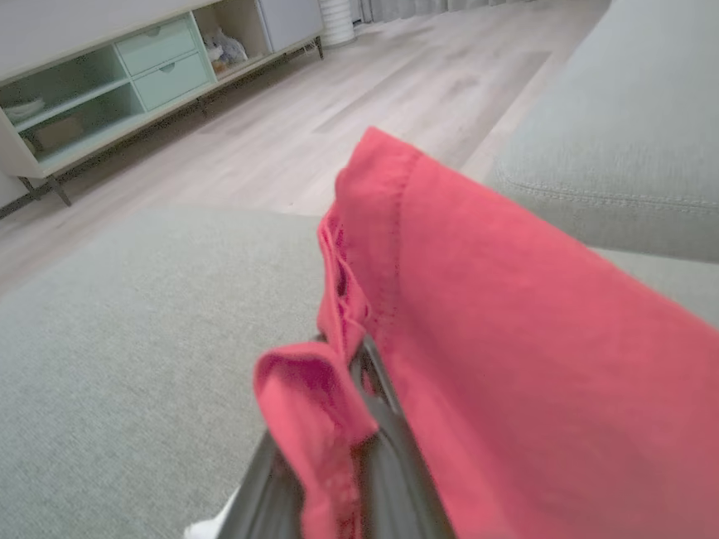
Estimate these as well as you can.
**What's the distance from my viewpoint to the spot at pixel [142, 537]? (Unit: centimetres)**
15.6 cm

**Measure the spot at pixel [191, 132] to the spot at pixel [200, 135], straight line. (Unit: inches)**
4.7 in

